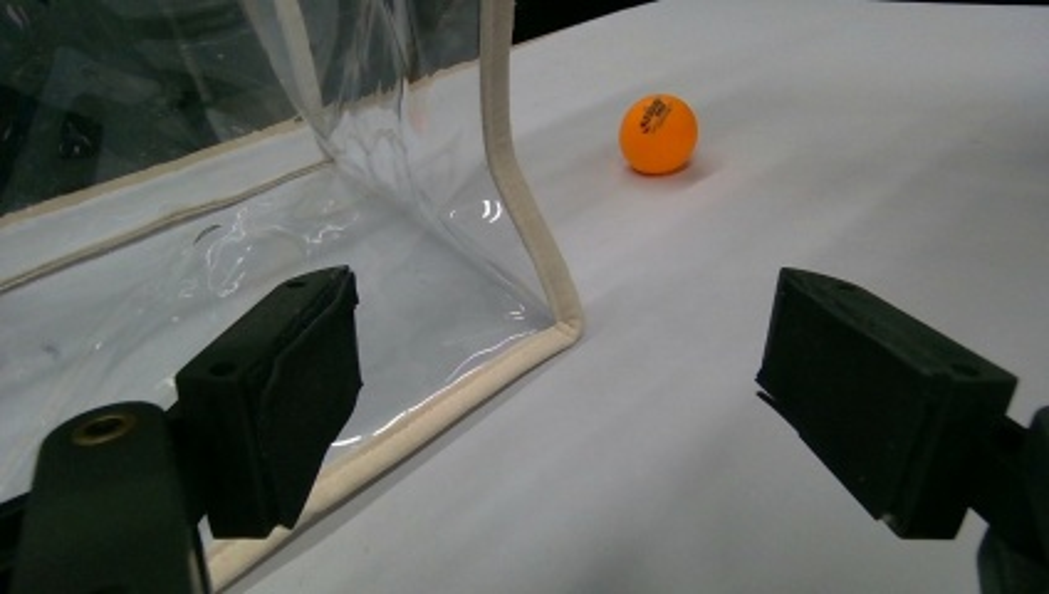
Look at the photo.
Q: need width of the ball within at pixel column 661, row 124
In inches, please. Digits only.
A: 1.6
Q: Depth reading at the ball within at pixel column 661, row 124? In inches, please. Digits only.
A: 10.5
